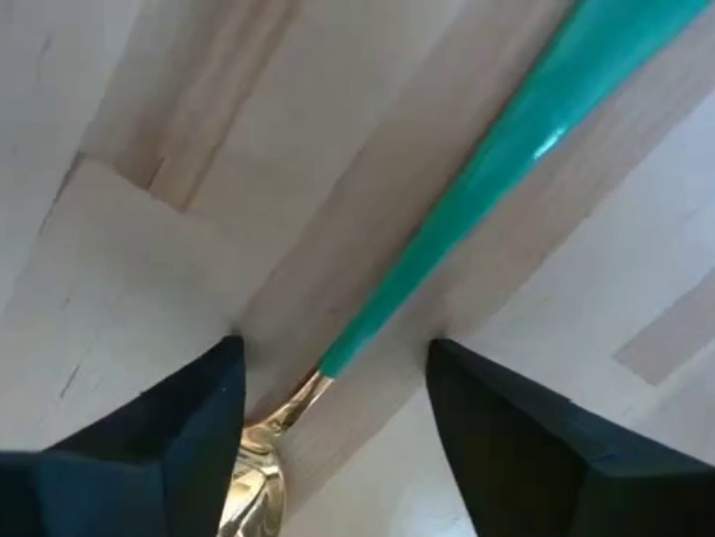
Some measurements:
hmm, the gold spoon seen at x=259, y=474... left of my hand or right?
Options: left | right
left
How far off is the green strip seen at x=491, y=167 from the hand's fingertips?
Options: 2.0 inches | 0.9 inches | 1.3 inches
2.0 inches
